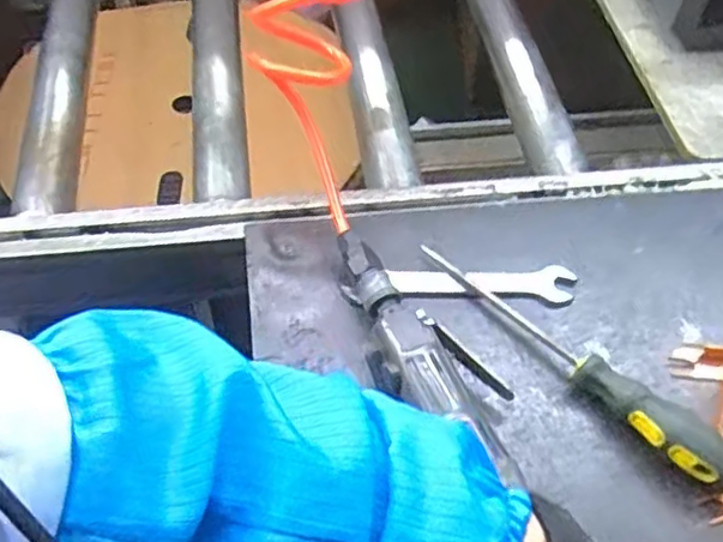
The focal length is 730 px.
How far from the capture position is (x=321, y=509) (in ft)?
0.762

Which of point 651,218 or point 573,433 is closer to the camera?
point 573,433

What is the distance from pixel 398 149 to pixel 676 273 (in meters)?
0.249

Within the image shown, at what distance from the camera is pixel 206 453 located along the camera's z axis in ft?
0.761

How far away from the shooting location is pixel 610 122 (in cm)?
99.6

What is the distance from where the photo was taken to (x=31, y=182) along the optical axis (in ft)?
1.958

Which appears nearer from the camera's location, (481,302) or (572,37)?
(481,302)

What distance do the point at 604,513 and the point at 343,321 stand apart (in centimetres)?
20.5

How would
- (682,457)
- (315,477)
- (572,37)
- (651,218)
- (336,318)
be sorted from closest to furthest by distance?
(315,477)
(682,457)
(336,318)
(651,218)
(572,37)

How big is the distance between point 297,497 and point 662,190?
1.565ft

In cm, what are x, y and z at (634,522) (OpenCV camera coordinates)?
(16.0, 14.7, 42.9)

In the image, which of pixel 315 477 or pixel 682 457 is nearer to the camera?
pixel 315 477

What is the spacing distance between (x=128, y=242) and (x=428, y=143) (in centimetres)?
55.8

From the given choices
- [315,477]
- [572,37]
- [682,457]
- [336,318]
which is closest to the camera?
[315,477]

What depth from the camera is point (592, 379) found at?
0.455 m

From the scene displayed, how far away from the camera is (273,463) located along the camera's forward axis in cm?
23.7

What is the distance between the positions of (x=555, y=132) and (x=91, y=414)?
534 mm

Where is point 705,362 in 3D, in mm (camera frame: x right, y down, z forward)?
(228, 61, 488)

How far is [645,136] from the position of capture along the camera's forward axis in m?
0.976

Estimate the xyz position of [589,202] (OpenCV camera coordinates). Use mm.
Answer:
(181, -55, 582)

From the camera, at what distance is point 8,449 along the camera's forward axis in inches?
7.76

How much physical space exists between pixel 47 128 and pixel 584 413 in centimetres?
49.7

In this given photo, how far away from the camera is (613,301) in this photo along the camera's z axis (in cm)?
51.7
